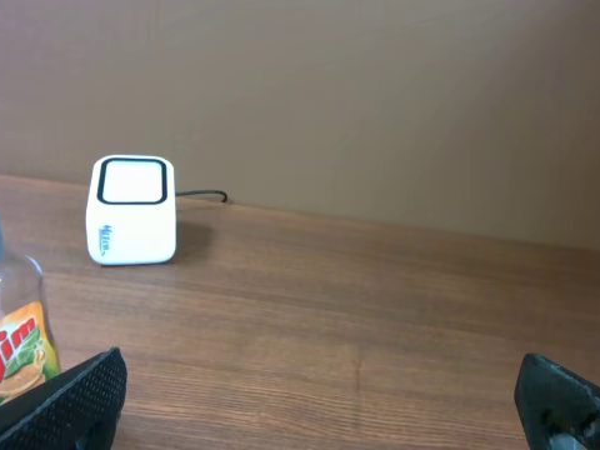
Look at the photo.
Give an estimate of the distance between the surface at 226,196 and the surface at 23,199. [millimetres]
Best guess: 275 millimetres.
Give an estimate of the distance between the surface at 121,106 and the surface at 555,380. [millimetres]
Best guess: 629 millimetres.
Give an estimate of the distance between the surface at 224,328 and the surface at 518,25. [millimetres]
Best guess: 525 millimetres.
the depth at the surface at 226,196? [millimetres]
The camera is 643 millimetres from the surface at 226,196.
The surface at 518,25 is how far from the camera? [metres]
Roughly 0.516 metres.
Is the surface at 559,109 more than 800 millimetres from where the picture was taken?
No
